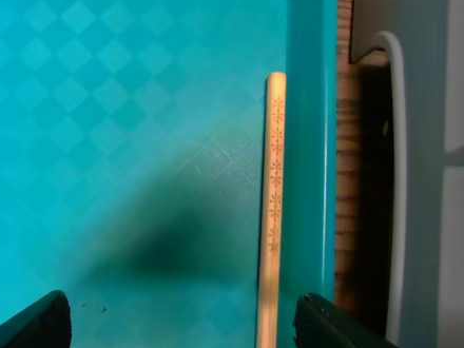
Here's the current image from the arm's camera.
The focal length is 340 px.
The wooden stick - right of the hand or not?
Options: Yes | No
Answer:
Yes
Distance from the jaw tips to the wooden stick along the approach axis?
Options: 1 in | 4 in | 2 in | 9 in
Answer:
2 in
